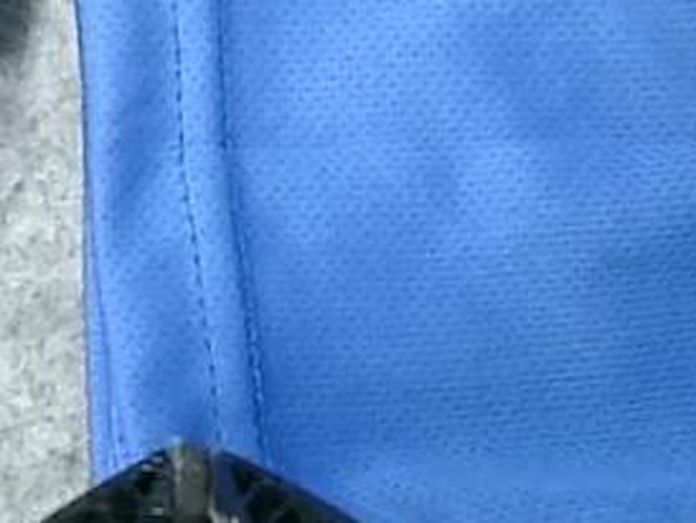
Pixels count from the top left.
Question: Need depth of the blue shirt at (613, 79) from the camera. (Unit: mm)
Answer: 155 millimeters or so.

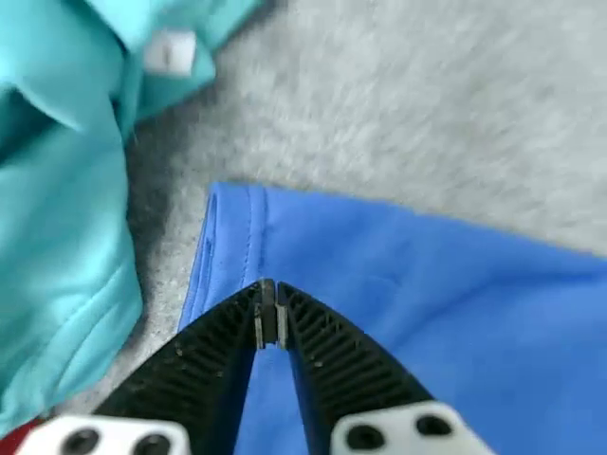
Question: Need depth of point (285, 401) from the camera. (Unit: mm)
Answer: 168 millimeters or so.

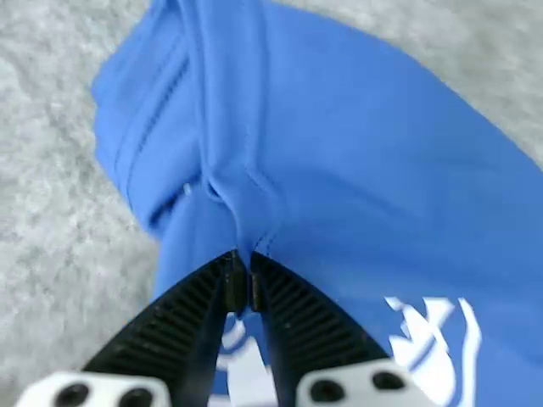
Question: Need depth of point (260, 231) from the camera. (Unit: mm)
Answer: 148 millimeters or so.

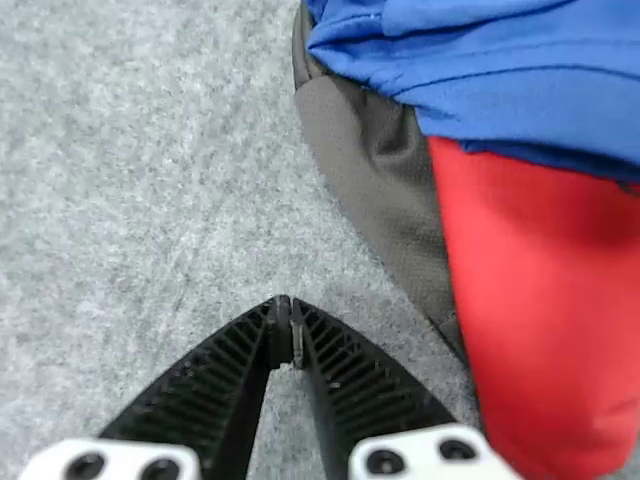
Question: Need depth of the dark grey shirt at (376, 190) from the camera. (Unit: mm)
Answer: 138 millimeters or so.

